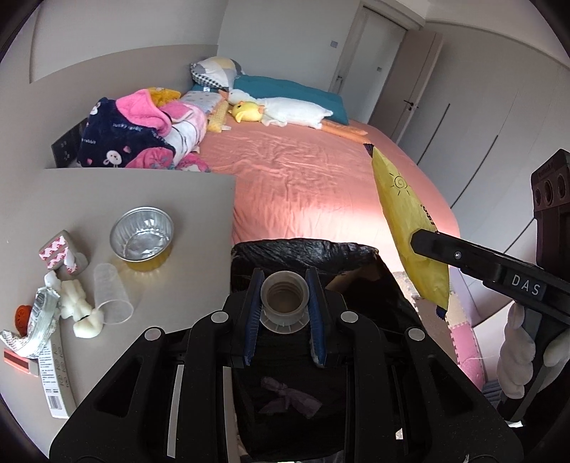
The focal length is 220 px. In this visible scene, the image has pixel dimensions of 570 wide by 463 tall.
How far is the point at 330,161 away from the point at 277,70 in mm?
1974

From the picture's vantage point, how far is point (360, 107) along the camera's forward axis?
12.021ft

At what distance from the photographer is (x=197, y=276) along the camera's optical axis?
233 millimetres

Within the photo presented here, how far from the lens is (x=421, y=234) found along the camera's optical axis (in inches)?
5.39

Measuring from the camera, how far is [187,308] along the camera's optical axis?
8.02 inches

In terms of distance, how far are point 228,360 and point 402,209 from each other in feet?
0.488

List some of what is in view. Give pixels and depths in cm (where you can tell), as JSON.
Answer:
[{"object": "foil cup", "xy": [142, 233], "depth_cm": 24.5}, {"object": "fallen clear plastic cup", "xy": [110, 293]}, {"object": "silver wrapper", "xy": [36, 324]}, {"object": "grey table", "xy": [196, 199], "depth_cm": 31.5}, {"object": "pink bed", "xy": [314, 185], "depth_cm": 96.5}, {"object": "pink-patterned packet", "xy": [57, 251]}]

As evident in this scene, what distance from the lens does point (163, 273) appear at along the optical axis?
22.1 cm

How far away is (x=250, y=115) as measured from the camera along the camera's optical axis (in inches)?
49.71

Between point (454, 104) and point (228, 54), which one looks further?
point (228, 54)

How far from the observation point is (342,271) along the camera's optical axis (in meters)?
0.493

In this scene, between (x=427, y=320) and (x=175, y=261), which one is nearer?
(x=175, y=261)

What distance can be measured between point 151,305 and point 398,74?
3.394m

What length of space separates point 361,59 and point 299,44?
1.754 m

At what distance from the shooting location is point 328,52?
84.08 inches

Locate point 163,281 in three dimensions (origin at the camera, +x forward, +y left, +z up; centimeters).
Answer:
(21.5, 13.8, -6.1)

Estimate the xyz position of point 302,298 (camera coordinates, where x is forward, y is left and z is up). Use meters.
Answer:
(0.106, -0.009, -0.036)

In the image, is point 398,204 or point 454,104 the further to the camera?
point 454,104
